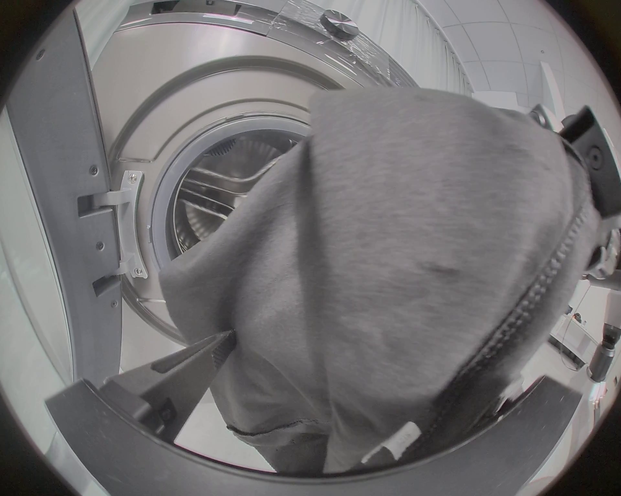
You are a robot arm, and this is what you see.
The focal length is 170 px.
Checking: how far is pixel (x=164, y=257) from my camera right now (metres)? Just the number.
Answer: 0.165
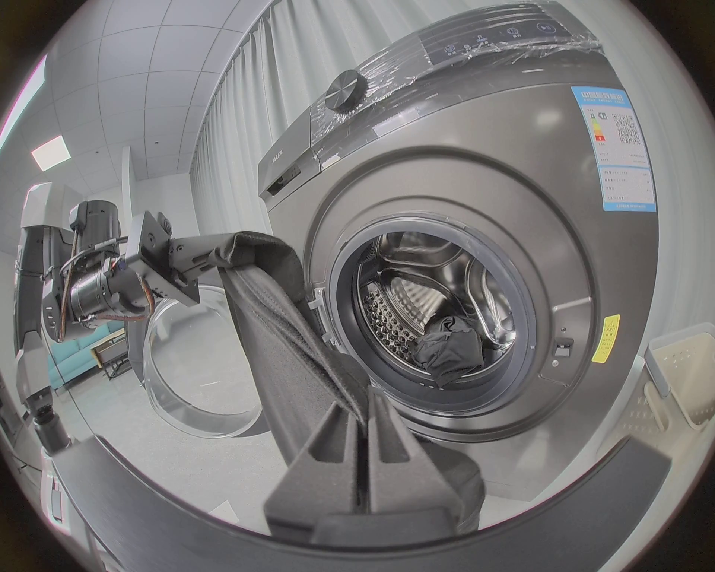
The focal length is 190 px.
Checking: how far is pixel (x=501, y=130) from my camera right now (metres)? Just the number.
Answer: 0.115
